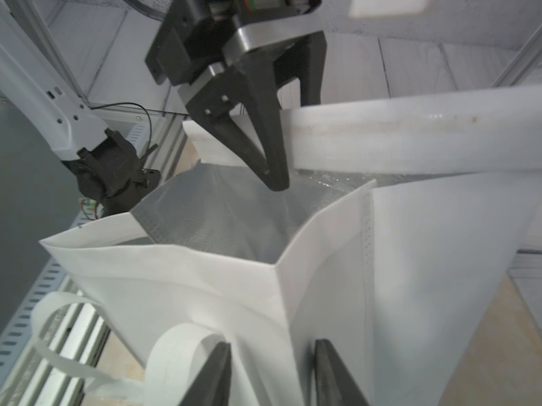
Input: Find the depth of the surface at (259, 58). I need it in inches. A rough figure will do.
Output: 5 in
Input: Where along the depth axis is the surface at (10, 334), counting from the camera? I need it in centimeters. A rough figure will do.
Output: 31 cm
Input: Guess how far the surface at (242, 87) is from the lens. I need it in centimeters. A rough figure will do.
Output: 12 cm
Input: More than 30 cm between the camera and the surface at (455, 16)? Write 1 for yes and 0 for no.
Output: 1
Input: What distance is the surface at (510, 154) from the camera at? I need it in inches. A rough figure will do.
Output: 3 in
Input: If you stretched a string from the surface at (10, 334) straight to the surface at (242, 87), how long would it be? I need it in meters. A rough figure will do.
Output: 0.47 m
